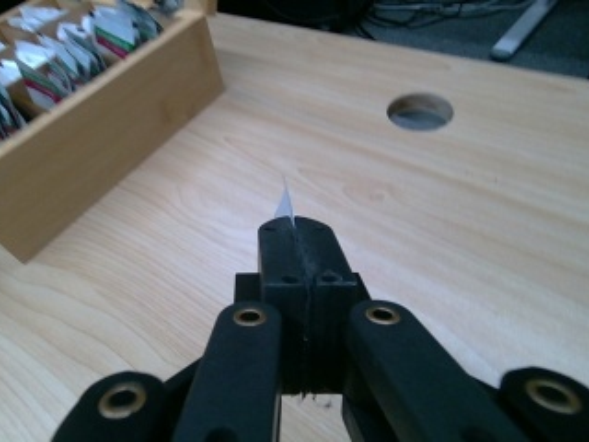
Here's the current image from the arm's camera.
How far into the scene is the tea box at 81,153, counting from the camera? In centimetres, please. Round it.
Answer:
28 cm
